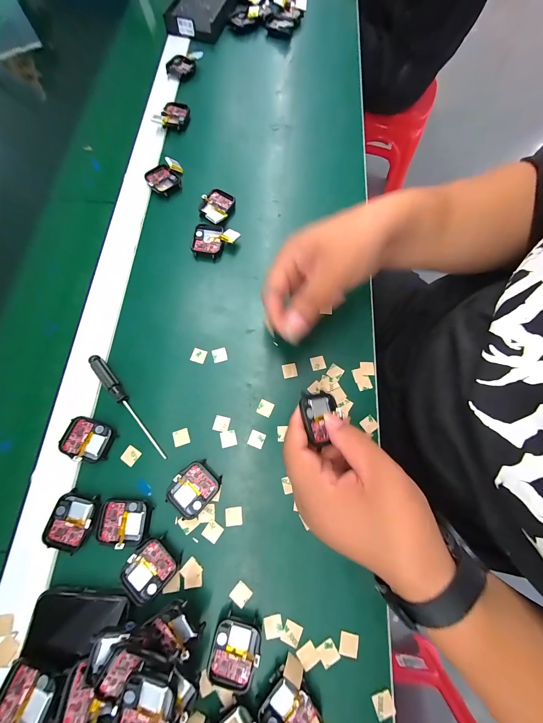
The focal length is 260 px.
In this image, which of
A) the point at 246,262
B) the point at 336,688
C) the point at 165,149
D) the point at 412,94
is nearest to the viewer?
the point at 336,688

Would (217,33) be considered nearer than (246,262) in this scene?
No

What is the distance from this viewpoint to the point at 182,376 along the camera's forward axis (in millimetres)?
281

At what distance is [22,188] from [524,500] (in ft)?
5.48

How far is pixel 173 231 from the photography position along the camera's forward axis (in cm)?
33.5

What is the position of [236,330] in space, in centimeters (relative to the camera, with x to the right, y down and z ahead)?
(-4.0, -3.6, 29.7)

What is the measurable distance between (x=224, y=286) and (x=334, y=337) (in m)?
0.15

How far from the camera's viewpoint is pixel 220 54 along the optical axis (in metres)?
0.43

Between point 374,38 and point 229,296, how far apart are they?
960 millimetres

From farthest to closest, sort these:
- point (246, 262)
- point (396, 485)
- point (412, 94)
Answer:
point (412, 94) > point (246, 262) > point (396, 485)

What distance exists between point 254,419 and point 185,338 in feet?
0.40

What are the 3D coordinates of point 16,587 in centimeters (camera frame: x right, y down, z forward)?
(-22.5, 19.9, 22.6)

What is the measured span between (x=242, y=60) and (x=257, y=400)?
1.866 feet

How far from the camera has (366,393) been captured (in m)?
0.28

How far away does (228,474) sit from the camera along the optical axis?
255 millimetres

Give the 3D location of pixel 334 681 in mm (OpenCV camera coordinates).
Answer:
(52, 265, 212)

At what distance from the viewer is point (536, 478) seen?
182 millimetres

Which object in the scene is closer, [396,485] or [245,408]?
[396,485]

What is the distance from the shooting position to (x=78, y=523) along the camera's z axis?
0.23 m

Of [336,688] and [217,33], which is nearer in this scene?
[336,688]

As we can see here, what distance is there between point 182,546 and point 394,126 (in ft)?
4.29

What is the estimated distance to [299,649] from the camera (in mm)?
216

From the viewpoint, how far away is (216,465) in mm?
256
